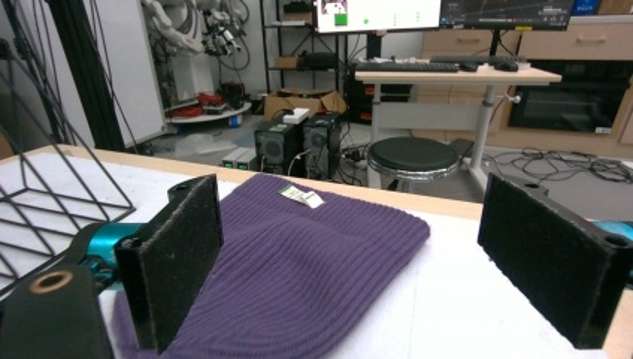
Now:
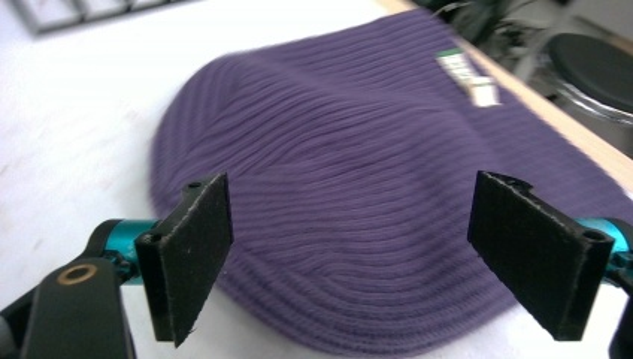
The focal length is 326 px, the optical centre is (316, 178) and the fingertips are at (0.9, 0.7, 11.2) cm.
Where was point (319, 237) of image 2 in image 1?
[245, 317]
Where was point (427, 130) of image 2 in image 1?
[286, 233]
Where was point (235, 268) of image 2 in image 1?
out of view
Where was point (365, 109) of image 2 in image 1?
[244, 239]
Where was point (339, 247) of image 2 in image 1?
[260, 317]
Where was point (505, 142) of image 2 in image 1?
[335, 219]
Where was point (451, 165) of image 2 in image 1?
[306, 243]
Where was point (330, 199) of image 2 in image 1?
[244, 296]
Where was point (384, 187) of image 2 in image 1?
[275, 275]
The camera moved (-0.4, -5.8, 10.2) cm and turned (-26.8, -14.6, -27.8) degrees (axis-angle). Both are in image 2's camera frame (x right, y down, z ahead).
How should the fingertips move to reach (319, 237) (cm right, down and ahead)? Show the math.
In image 1: (245, 317)
Lens distortion: small
With the camera's turn undone = (245, 317) rotated by (26.8, 14.6, 27.8) degrees = (313, 135)
Disparity in y = 135 - 237 = -102 px
Pixels from centre = 135 - 178 = -43 px
Depth = (focal length × move down - pixels from centre × move ahead) / disparity = (326 × (-5.8) - (-43) × 10.2) / (-102) = (-1890.8 - (-438.6)) / (-102) = -1452.2 / (-102) = 14.2 cm
Right of the camera = (x - centre x) × depth / focal length = (319 - 316) × 14.2 / 326 = 0.1 cm
Down from the camera = (y - centre y) × depth / focal length = (237 - 178) × 14.2 / 326 = 2.6 cm
From the fingertips = (right, down, depth) - fingertips = (0.1, 2.6, 14.2) - (0.9, 0.7, 11.2) = (-0.8, 1.9, 3.0) cm
Between the fingers? no
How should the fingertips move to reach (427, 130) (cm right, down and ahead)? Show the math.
In image 1: (286, 233)
Lens distortion: small
With the camera's turn undone = (286, 233) rotated by (26.8, 14.6, 27.8) degrees = (383, 82)
Disparity in y = 82 - 130 = -48 px
Pixels from centre = 82 - 178 = -96 px
Depth = (focal length × move down - pixels from centre × move ahead) / disparity = (326 × (-5.8) - (-96) × 10.2) / (-48) = (-1890.8 - (-979.2)) / (-48) = -911.6 / (-48) = 19.0 cm
Right of the camera = (x - centre x) × depth / focal length = (427 - 316) × 19.0 / 326 = 6.5 cm
Down from the camera = (y - centre y) × depth / focal length = (130 - 178) × 19.0 / 326 = -2.8 cm
From the fingertips = (right, down, depth) - fingertips = (6.5, -2.8, 19.0) - (0.9, 0.7, 11.2) = (5.6, -3.5, 7.8) cm
Between the fingers? no
